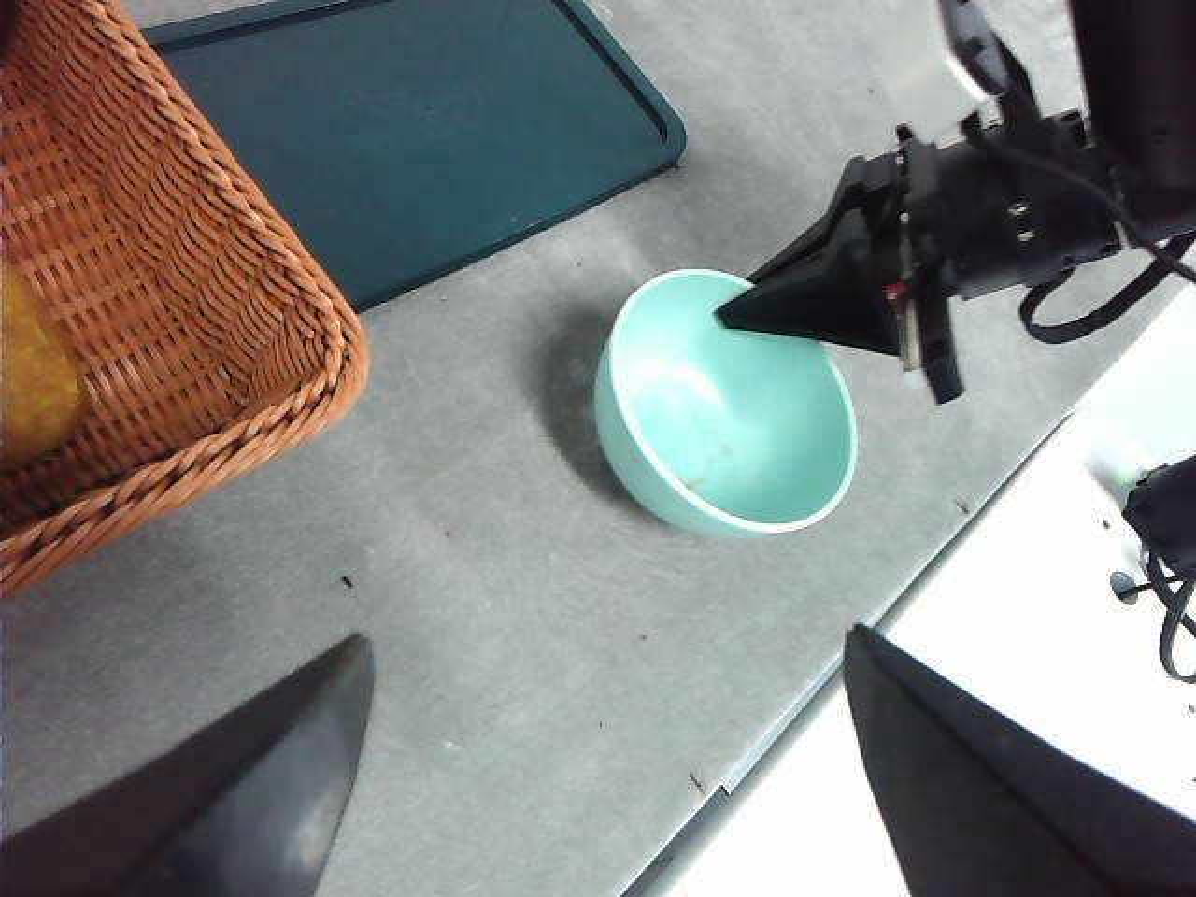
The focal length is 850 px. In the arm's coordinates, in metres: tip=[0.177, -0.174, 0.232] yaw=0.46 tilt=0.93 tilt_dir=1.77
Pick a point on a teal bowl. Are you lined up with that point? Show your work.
Teal bowl: pixel (724, 425)
Spot straight below the gripper: (420, 828)
Offset right in the image ≈ 0.122 m
Offset up in the image ≈ 0.179 m
Image right, in the arm's axes = (cos(yaw), sin(yaw)) = (cos(0.46), sin(0.46)) = (0.896, 0.444)
Image up, in the arm's axes = (-sin(yaw), cos(yaw)) = (-0.444, 0.896)
Move = offset right × image right + offset up × image up = 0.122 × (0.896, 0.444) + 0.179 × (-0.444, 0.896) = (0.030, 0.215) m
New position = tip + move = (0.177, -0.174) + (0.030, 0.215) = (0.207, 0.041) m
Distance to move = √(0.030² + 0.215²) = 0.217 m
Lined up (within 0.02 m)? 0.217 ≥ 0.02, so no
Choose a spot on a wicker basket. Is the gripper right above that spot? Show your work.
Wicker basket: pixel (221, 350)
Spot straight below the gripper: (420, 828)
Offset right in the image ≈ -0.097 m
Offset up in the image ≈ 0.162 m
Image right, in the arm's axes = (cos(yaw), sin(yaw)) = (cos(0.46), sin(0.46)) = (0.896, 0.444)
Image up, in the arm's axes = (-sin(yaw), cos(yaw)) = (-0.444, 0.896)
Move = offset right × image right + offset up × image up = -0.097 × (0.896, 0.444) + 0.162 × (-0.444, 0.896) = (-0.159, 0.102) m
New position = tip + move = (0.177, -0.174) + (-0.159, 0.102) = (0.018, -0.072) m
Distance to move = √((-0.159)² + 0.102²) = 0.189 m
Lined up (within 0.02 m)? 0.189 ≥ 0.02, so no
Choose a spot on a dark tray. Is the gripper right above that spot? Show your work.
Dark tray: pixel (421, 135)
Spot straight below the gripper: (420, 828)
Offset right in the image ≈ -0.037 m
Offset up in the image ≈ 0.310 m
Image right, in the arm's axes = (cos(yaw), sin(yaw)) = (cos(0.46), sin(0.46)) = (0.896, 0.444)
Image up, in the arm's axes = (-sin(yaw), cos(yaw)) = (-0.444, 0.896)
Move = offset right × image right + offset up × image up = -0.037 × (0.896, 0.444) + 0.310 × (-0.444, 0.896) = (-0.171, 0.261) m
New position = tip + move = (0.177, -0.174) + (-0.171, 0.261) = (0.006, 0.087) m
Distance to move = √((-0.171)² + 0.261²) = 0.312 m
Lined up (within 0.02 m)? 0.312 ≥ 0.02, so no
